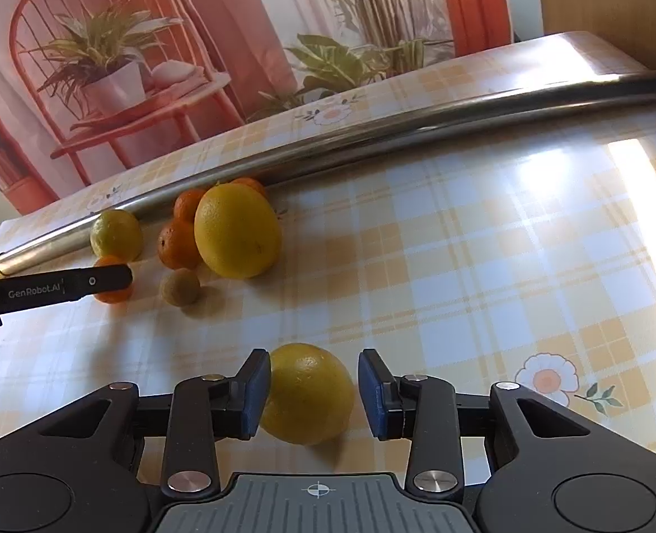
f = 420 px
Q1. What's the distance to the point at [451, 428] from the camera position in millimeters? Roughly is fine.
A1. The distance between the lens and the point at [451, 428] is 75 millimetres.

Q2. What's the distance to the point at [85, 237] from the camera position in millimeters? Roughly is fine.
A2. The distance between the lens and the point at [85, 237] is 366 millimetres.

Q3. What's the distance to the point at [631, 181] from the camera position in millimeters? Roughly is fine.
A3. The distance between the lens and the point at [631, 181] is 219 millimetres.

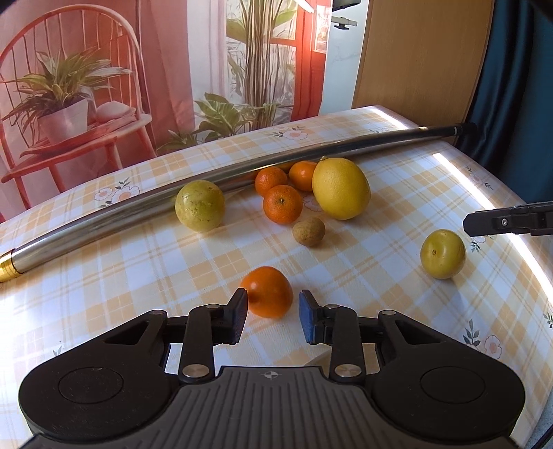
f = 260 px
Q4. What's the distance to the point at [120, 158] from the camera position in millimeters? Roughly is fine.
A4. The distance between the lens and the point at [120, 158] is 569 millimetres.

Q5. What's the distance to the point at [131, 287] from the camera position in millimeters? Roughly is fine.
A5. The distance between the lens and the point at [131, 287] is 197 millimetres.

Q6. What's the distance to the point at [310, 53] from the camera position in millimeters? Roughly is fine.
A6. The distance between the lens and the point at [310, 53] is 582 millimetres.

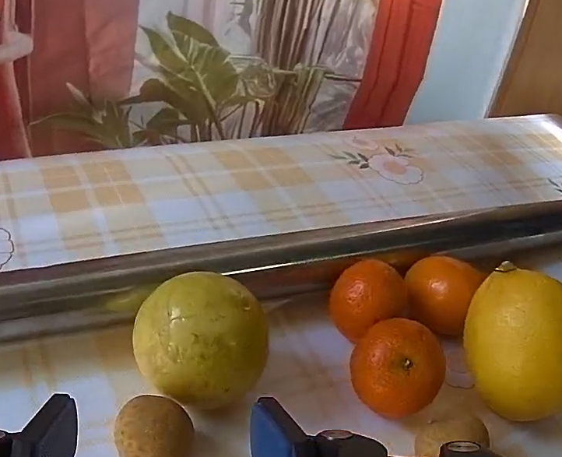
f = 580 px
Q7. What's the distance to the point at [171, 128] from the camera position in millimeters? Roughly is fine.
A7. The distance between the lens and the point at [171, 128] is 675 millimetres.

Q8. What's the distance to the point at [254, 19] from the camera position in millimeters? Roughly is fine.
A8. The distance between the lens and the point at [254, 19] is 625 millimetres.

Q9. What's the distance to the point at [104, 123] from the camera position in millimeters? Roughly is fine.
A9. The distance between the lens and the point at [104, 123] is 637 millimetres.

